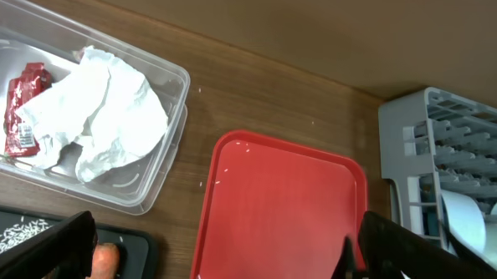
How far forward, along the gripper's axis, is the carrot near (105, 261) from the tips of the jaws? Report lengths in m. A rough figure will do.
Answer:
0.15 m
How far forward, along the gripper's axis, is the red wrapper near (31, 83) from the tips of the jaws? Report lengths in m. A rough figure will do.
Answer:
0.28 m
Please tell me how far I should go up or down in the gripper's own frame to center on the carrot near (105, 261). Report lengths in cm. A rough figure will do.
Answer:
down 22 cm
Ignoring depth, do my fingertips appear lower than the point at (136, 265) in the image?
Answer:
no
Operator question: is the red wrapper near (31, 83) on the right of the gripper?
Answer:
no
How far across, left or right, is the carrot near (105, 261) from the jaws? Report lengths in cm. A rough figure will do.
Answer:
left 15 cm
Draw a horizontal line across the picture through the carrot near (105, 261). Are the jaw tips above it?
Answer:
yes
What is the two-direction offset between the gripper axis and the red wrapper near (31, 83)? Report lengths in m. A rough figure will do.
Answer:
left 0.27 m, down 0.03 m
